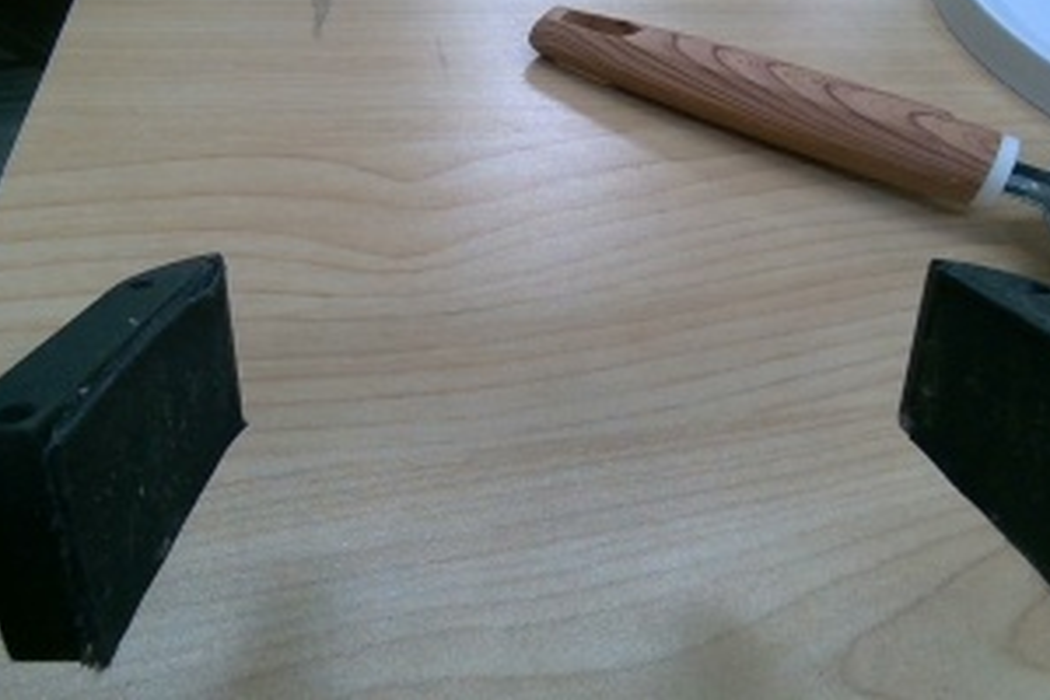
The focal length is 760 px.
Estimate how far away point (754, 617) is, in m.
0.116
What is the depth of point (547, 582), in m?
0.118
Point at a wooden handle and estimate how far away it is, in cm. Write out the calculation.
Position in the image: (824, 117)
Endpoints: (538, 22), (1003, 177)
Size in pixels = sqrt((1003 - 538)^2 + (177 - 22)^2) = 490 px
Physical size: about 12.0 cm
Depth = focal length * physical size / size in pixels = 760 * 12.0 / 490 = 18.6 cm
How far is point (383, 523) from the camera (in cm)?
12.3
